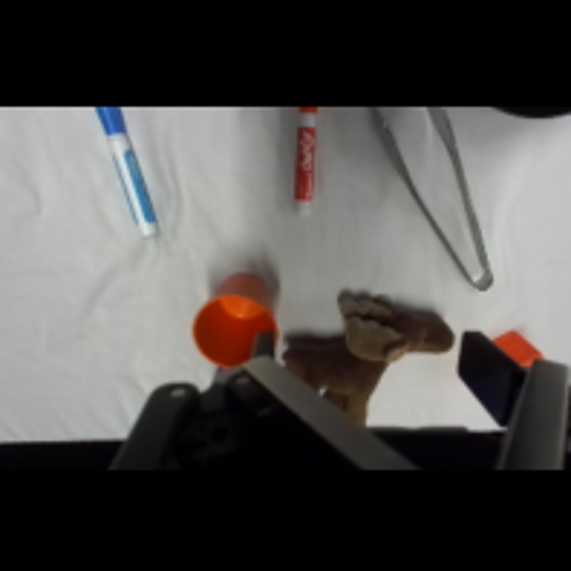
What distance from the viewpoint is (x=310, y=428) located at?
0.080 metres

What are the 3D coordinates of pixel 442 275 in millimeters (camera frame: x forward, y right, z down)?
(359, 164, -10)

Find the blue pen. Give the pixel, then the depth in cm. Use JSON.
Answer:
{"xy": [128, 168], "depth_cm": 33.4}

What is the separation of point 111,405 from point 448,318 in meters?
0.421

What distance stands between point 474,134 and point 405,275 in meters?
0.144

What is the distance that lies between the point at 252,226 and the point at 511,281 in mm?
276

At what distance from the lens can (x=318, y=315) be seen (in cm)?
38.5

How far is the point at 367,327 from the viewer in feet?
1.123

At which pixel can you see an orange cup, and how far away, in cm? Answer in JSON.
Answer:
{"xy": [235, 327], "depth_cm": 37.1}

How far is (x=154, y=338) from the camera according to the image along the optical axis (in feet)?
1.341

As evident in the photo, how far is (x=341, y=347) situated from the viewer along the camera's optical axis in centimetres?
37.2

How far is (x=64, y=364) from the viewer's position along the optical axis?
0.425m

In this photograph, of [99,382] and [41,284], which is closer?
[41,284]

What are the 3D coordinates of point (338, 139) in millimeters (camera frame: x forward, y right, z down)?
(322, 49, -134)

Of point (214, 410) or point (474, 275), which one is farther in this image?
point (474, 275)

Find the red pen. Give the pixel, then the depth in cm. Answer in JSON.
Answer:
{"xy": [307, 157], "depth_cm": 31.7}

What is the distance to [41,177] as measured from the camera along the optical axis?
34.6 cm

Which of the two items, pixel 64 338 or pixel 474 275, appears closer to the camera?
pixel 474 275

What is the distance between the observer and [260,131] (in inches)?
12.80

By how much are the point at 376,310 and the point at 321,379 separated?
91 mm
